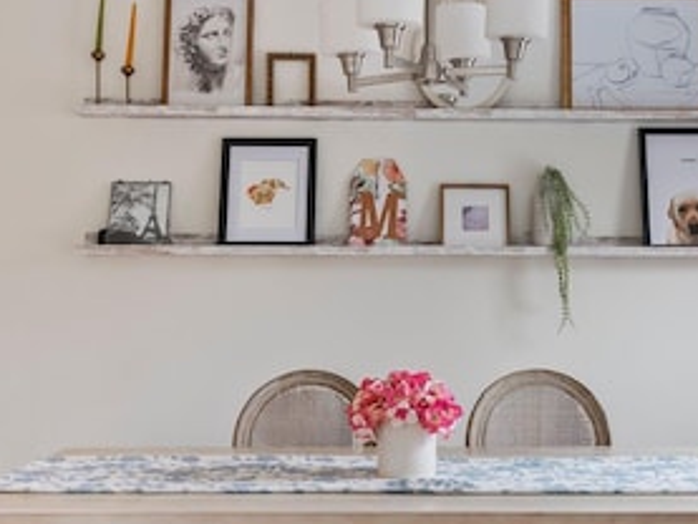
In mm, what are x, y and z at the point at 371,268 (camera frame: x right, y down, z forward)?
(88, 24, 4252)

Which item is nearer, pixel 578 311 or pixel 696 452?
pixel 696 452

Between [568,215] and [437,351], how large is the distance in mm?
702

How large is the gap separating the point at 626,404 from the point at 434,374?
0.73 metres

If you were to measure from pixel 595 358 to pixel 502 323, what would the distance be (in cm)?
37

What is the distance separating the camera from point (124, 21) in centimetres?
434

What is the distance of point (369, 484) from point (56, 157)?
2.26 meters

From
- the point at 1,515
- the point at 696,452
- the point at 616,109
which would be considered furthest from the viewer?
the point at 616,109

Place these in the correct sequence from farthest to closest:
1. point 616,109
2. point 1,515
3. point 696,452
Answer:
1. point 616,109
2. point 696,452
3. point 1,515

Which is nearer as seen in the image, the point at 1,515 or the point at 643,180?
the point at 1,515

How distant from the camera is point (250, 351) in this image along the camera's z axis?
14.0 feet

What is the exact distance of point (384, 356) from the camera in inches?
168

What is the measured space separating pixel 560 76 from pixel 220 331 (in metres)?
1.59

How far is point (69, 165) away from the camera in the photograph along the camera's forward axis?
4.33m

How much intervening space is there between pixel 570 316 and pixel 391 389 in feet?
5.53

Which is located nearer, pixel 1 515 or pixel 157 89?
pixel 1 515

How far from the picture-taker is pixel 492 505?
2.40m

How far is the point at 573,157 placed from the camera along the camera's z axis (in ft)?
13.8

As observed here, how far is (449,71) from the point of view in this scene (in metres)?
2.68

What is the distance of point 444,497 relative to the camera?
8.12 ft

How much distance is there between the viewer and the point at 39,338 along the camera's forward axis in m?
4.33

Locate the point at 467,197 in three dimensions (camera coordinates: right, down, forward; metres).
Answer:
(0.44, -0.24, 4.19)

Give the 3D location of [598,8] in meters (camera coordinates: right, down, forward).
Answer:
(0.94, -0.95, 4.23)
